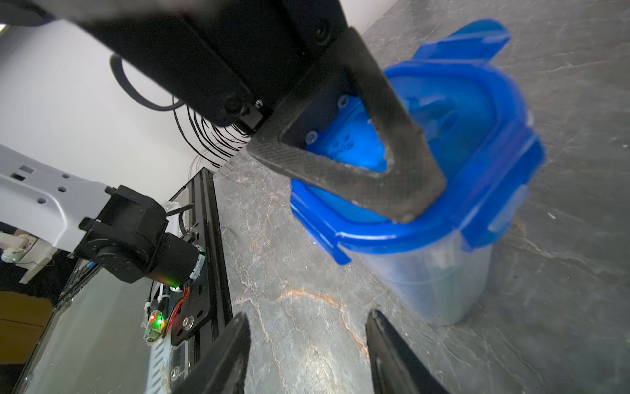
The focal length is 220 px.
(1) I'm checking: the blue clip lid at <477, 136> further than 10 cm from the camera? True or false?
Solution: false
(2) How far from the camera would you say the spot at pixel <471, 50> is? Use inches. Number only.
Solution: 3.4
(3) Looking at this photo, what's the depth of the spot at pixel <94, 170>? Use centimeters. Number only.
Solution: 50.8
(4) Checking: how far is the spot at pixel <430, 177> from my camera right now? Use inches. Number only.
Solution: 2.3
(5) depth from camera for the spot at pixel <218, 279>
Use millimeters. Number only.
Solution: 319
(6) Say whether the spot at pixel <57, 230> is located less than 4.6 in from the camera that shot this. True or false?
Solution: false
